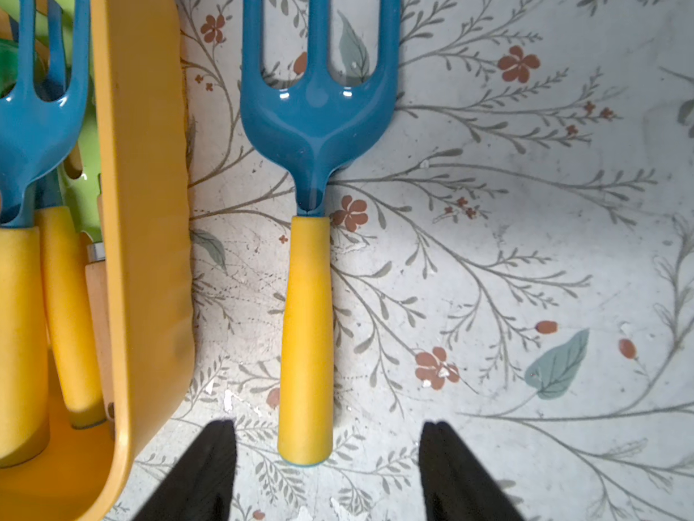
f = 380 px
Find the depth of the surface at column 6, row 28. Roughly is fine. 188 millimeters.
Find the depth of the surface at column 447, row 336. Roughly is fine. 179 millimeters.
Find the depth of the surface at column 208, row 454. Roughly is fine. 83 millimeters.
Find the depth of the surface at column 539, row 13. Roughly is fine. 153 millimeters.
